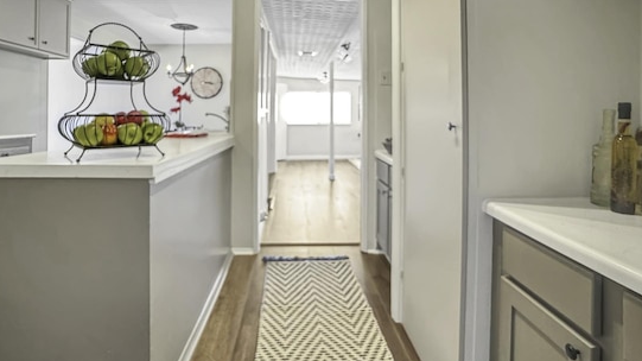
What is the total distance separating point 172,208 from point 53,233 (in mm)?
399

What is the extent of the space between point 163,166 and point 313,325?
129cm

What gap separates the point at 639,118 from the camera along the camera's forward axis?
1.39 meters

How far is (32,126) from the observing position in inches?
185

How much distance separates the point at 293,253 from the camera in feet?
12.1

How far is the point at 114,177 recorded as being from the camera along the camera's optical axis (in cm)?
135

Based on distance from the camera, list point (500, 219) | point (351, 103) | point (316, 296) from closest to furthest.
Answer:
point (500, 219) < point (316, 296) < point (351, 103)

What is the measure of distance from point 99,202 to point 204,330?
1.10 m

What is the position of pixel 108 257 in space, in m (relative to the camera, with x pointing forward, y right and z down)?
(1.39, -0.67, 0.24)

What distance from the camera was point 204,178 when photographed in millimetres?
2350

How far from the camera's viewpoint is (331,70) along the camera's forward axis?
8.46m

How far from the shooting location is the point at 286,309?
8.40ft

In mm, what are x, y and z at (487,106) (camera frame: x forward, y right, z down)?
(1333, 490, -219)

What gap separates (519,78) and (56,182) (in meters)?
1.44

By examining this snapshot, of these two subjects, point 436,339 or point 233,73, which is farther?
point 233,73

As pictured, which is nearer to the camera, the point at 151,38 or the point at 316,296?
the point at 316,296

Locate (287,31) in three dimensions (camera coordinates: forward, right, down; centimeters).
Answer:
(618, -46, -206)

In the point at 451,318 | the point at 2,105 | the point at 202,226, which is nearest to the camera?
the point at 451,318

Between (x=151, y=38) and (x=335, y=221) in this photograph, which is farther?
(x=151, y=38)

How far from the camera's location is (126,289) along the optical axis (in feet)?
4.59

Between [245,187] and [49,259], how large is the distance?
7.21 ft

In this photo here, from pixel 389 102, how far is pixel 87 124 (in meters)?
2.54

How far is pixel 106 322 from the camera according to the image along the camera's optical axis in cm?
140
